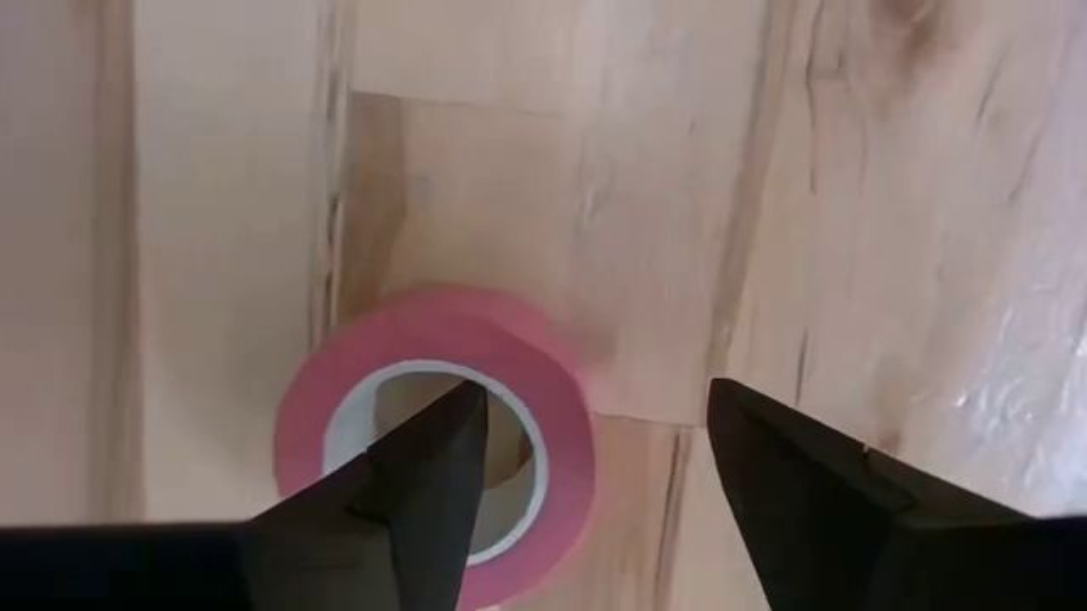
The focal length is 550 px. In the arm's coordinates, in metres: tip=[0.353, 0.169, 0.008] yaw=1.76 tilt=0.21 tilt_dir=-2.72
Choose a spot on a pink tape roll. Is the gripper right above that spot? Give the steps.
Pink tape roll: at (473, 330)
Where the gripper would land: (604, 376)
Offset right in the image ≈ -0.024 m
Offset up in the image ≈ 0.016 m
Image right, in the arm's axes = (cos(yaw), sin(yaw)) = (cos(1.76), sin(1.76)) = (-0.188, 0.982)
Image up, in the arm's axes = (-sin(yaw), cos(yaw)) = (-0.982, -0.188)
Move = offset right · image right + offset up · image up = -0.024 · (-0.188, 0.982) + 0.016 · (-0.982, -0.188) = (-0.011, -0.027) m
New position = tip + move = (0.353, 0.169) + (-0.011, -0.027) = (0.342, 0.142) m
Length of the move = √((-0.011)² + (-0.027)²) = 0.029 m
Lined up (within 0.02 m)? 0.029 ≥ 0.02, so no
